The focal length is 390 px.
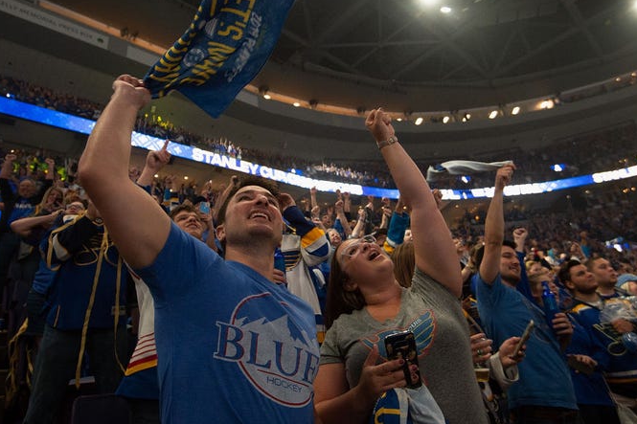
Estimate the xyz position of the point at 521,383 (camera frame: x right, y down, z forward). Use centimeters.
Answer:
(112, 94, 217)

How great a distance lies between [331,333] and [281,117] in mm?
18442

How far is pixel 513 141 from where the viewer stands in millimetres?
23085

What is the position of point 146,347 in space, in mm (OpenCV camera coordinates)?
(-786, 619, 1825)

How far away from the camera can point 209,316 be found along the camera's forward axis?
3.39ft

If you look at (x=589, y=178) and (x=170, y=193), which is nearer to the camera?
(x=170, y=193)

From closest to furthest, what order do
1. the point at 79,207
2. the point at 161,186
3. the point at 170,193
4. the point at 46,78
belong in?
the point at 79,207 → the point at 170,193 → the point at 161,186 → the point at 46,78

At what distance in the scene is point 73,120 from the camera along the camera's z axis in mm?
12491

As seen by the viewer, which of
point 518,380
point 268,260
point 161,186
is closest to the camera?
point 268,260

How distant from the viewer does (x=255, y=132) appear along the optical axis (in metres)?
20.0

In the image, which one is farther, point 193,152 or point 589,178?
point 589,178

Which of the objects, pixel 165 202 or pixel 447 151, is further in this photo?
pixel 447 151

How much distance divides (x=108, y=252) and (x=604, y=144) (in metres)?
24.4

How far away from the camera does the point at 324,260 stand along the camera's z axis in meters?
2.62

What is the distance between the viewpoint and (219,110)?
69.8 inches

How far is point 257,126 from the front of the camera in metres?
19.7

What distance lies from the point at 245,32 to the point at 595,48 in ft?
78.1

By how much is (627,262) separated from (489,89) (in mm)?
12683

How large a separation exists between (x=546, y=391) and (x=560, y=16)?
20.9 metres

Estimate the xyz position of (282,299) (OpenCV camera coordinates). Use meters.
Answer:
(-0.11, 0.28, 1.25)

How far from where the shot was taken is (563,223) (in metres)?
19.5

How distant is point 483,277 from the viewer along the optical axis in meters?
2.35

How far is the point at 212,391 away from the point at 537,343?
2053 millimetres
